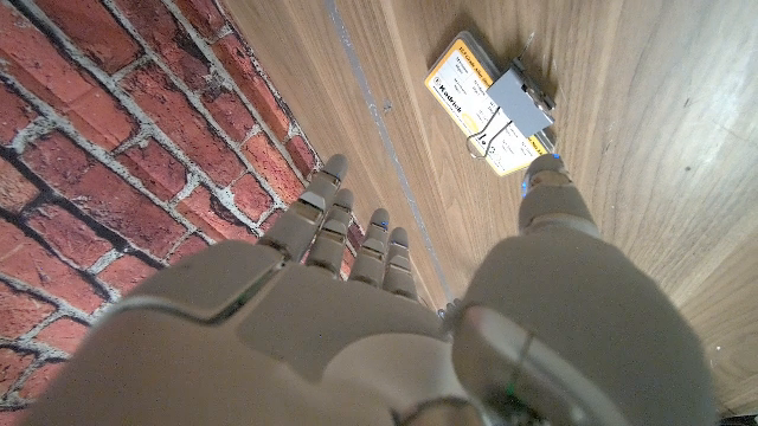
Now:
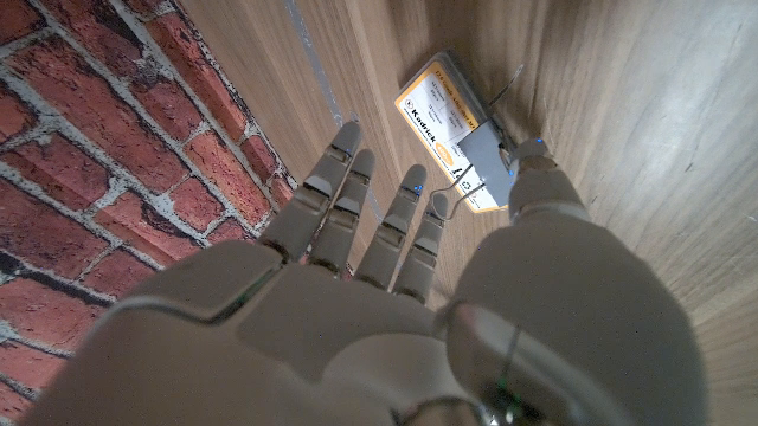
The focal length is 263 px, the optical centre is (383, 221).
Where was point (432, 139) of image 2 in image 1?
[459, 110]
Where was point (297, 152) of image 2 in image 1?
[334, 145]
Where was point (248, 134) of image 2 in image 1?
[291, 134]
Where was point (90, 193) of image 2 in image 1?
[174, 187]
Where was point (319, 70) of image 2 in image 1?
[356, 66]
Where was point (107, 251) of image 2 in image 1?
[185, 236]
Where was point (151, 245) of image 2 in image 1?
[216, 232]
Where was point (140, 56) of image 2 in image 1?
[208, 72]
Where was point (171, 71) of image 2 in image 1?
[230, 83]
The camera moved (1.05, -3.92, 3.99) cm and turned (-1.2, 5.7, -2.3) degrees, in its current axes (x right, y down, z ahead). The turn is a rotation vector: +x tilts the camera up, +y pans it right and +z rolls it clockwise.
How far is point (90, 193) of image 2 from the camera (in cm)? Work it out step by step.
Match in image 1: (174, 187)
Lens distortion: small
Without the rotation = (174, 187) rotated by (1.2, -5.7, 2.3) degrees = (128, 168)
Disparity in x = 128 − 90 = 38 px
Pixels from centre = 128 − 383 = -255 px
Depth = (focal length × move right − pixels from centre × move ahead) ÷ disparity = (263 × 1.05 − (-255) × 3.99) ÷ 38 = (276.15 − (-1017.45)) ÷ 38 = 1293.6 ÷ 38 = 34.0 cm
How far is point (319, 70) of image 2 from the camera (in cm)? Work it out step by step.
Match in image 1: (356, 66)
Lens distortion: small, but non-square pixels can throw off triangulation
Depth ≈ 28.6 cm
